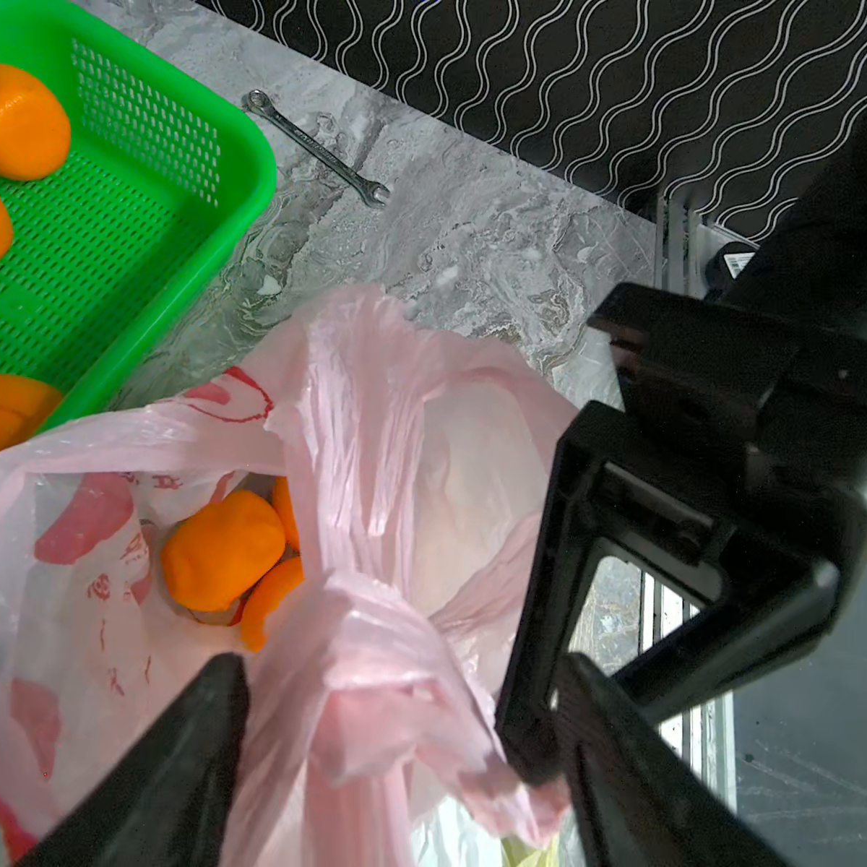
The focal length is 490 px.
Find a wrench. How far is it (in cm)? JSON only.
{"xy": [371, 191], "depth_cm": 51.0}
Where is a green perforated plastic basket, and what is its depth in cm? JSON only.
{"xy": [131, 227], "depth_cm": 42.2}
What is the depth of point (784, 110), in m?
0.523
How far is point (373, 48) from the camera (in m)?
0.592
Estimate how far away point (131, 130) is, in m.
0.420
